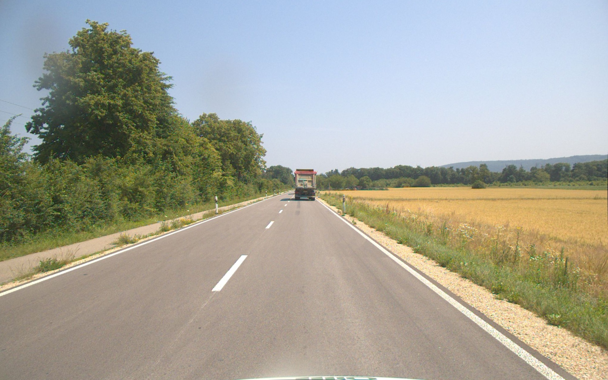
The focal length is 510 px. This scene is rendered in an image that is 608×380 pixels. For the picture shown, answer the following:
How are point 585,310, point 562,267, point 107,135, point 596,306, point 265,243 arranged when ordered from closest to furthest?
point 585,310 → point 596,306 → point 562,267 → point 265,243 → point 107,135

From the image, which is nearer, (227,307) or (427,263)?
(227,307)

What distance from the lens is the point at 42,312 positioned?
6665 mm

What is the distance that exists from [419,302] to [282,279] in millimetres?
2571

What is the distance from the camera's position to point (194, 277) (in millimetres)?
8905

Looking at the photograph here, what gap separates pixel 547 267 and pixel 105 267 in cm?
888

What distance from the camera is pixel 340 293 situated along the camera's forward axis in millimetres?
7515

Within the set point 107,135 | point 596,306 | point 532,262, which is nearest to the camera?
point 596,306

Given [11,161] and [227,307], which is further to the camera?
[11,161]

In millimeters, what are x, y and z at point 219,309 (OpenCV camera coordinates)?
(-1130, 1483, 6468)

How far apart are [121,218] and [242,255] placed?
53.3ft

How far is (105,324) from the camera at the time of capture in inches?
234

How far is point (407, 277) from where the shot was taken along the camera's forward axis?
29.8 ft

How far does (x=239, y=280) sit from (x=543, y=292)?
477 cm

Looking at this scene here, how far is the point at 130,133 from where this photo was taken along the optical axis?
109 feet

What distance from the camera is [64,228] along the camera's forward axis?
63.8 feet

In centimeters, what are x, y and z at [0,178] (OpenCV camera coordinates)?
(-948, -25, 1573)

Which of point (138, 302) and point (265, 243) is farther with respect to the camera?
point (265, 243)

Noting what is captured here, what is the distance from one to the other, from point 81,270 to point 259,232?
8.01 metres

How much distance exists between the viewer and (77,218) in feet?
69.4

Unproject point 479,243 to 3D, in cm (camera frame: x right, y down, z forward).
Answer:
(454, 144, 1359)

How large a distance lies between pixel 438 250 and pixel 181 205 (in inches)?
1215

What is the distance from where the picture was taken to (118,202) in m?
27.2
